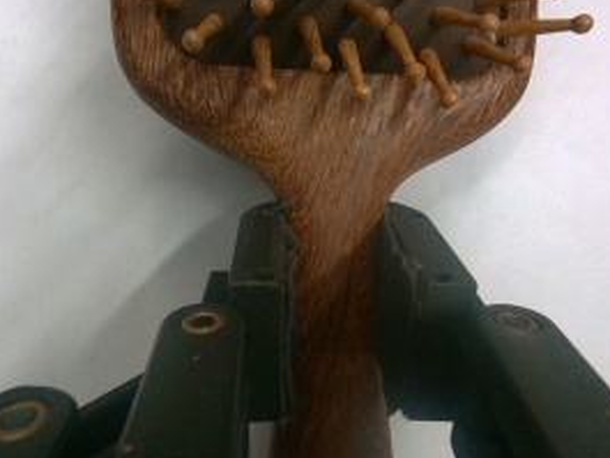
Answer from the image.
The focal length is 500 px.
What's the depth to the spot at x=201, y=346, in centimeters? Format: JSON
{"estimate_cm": 6.5}
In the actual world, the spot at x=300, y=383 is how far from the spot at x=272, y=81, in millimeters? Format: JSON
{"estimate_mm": 51}
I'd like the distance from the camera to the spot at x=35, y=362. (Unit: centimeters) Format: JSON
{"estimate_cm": 10.8}
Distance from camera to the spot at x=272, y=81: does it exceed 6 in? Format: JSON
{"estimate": false}
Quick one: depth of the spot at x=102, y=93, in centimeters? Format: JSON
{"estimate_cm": 11.7}
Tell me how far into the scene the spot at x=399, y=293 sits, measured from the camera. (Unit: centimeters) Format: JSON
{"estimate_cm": 7.8}
